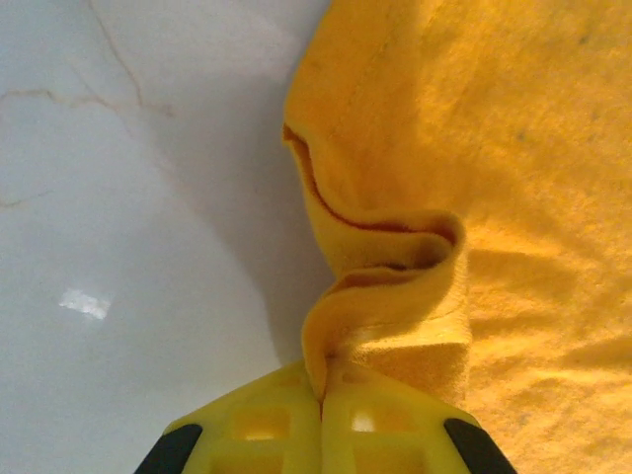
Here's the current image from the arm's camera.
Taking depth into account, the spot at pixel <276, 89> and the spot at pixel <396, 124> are 2.7 centimeters apart.
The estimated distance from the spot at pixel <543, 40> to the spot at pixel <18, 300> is 12.7 centimeters.
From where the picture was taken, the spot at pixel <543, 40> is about 8.7 centimeters away.
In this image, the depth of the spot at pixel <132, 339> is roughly 8.7 centimeters.
